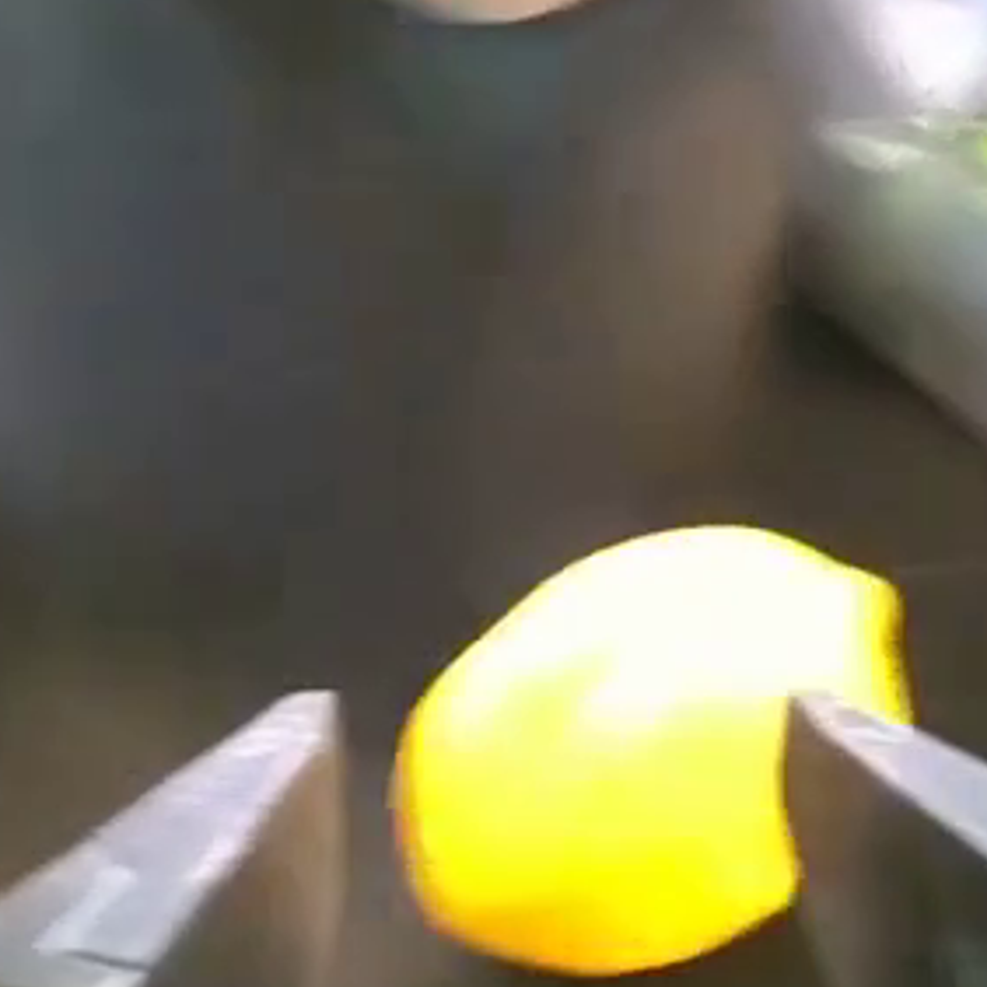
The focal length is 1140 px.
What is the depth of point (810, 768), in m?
0.10
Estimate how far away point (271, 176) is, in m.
0.26
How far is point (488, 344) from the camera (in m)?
0.23
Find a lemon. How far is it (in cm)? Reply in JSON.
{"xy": [596, 841], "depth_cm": 13.6}
